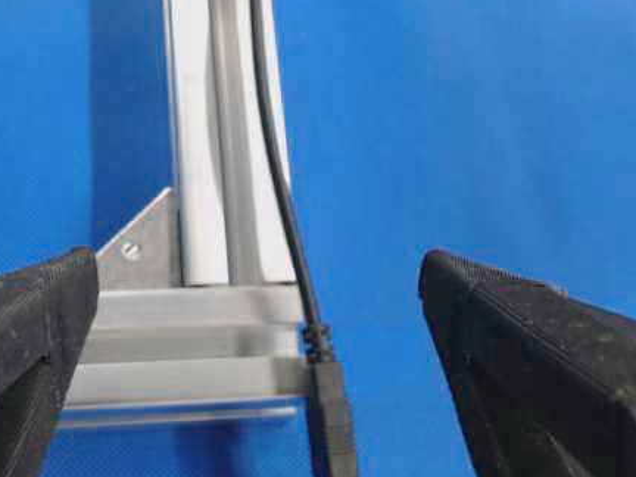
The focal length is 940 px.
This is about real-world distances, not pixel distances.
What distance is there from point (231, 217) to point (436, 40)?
11.3 cm

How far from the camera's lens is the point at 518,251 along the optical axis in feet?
0.964

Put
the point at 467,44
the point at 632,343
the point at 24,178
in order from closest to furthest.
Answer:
the point at 632,343 → the point at 24,178 → the point at 467,44

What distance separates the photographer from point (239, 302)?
0.780ft

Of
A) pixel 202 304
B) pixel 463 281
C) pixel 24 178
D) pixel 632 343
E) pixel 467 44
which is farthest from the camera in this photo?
pixel 467 44

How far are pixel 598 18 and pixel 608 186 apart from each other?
6.8 centimetres

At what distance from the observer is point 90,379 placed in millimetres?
223

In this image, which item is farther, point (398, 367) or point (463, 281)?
point (398, 367)

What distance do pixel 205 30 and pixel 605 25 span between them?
0.508 feet

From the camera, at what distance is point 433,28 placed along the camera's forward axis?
322 mm

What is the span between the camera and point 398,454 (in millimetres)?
259

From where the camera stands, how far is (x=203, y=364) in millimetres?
230

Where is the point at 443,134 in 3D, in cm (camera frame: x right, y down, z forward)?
(4.0, -3.3, 30.5)

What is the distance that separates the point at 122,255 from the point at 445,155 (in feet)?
0.375

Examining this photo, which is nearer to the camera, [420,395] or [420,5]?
[420,395]

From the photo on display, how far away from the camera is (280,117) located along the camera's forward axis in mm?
252

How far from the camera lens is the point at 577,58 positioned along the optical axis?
1.084 feet

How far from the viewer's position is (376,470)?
10.08 inches

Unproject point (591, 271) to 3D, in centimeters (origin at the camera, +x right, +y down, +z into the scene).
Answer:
(8.4, 1.0, 29.7)

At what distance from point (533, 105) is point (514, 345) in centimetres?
21.7

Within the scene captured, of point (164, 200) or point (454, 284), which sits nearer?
point (454, 284)

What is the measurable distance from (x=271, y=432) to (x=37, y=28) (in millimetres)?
144

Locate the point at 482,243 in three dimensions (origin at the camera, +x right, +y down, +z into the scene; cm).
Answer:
(5.0, 0.2, 29.2)
